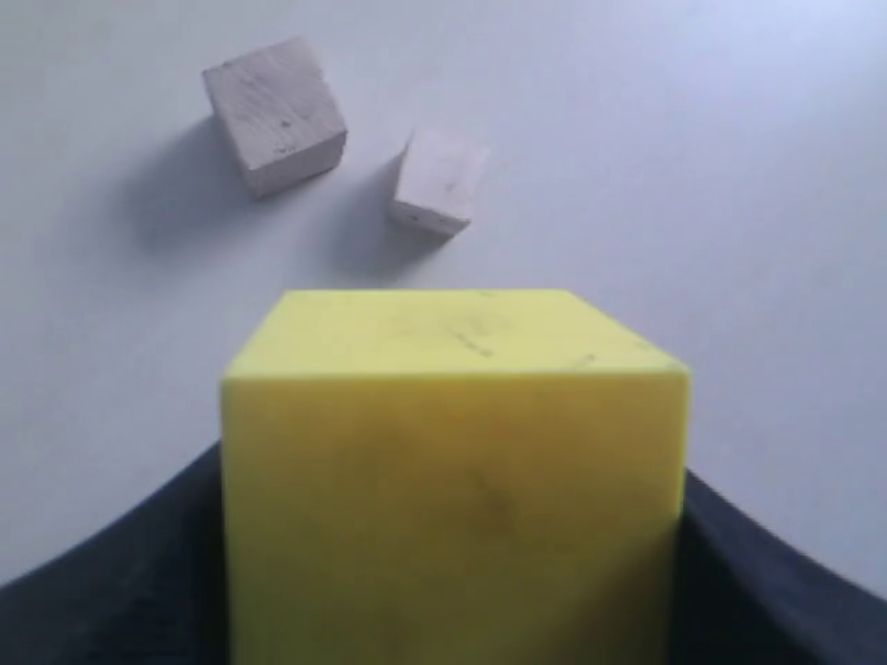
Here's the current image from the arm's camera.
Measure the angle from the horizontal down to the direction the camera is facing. About 77 deg.
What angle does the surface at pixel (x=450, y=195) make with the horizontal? About 2 deg.
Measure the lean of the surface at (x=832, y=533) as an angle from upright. About 90 deg.
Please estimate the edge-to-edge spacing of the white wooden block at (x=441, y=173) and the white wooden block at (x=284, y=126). About 0.029 metres.
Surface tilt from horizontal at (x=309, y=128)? About 1 deg.
